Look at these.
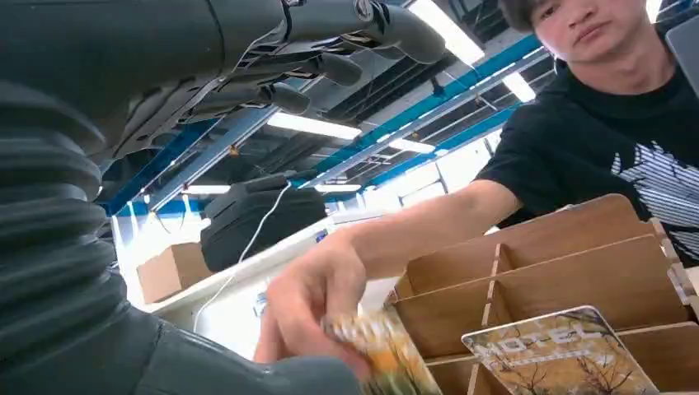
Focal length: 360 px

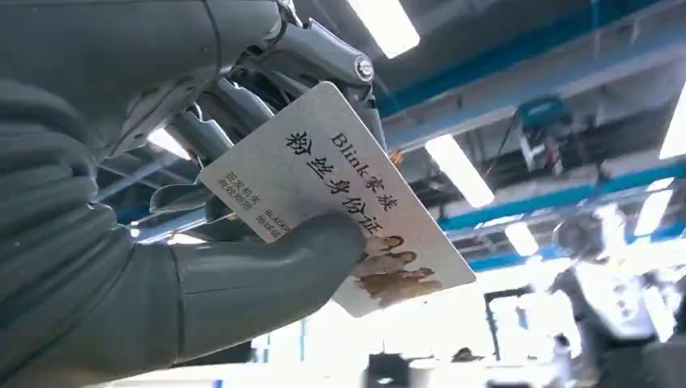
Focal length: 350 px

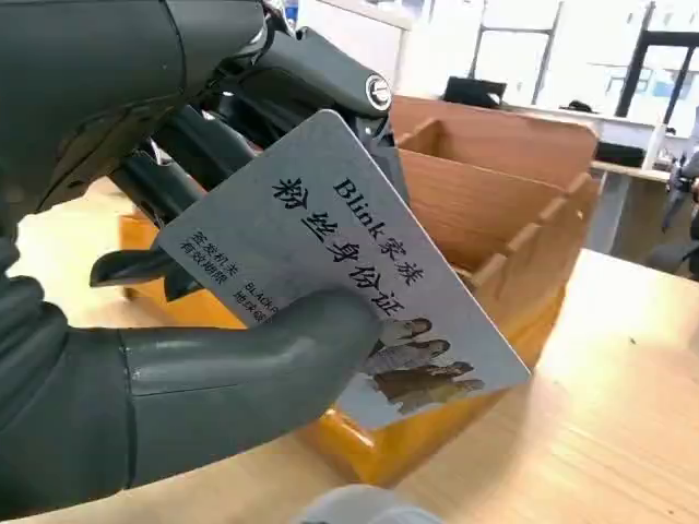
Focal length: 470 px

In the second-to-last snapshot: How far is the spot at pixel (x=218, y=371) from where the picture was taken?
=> 0.474 m
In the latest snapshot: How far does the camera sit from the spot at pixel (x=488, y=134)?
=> 0.284 m
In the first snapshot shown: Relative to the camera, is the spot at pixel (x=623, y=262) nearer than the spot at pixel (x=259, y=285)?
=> yes
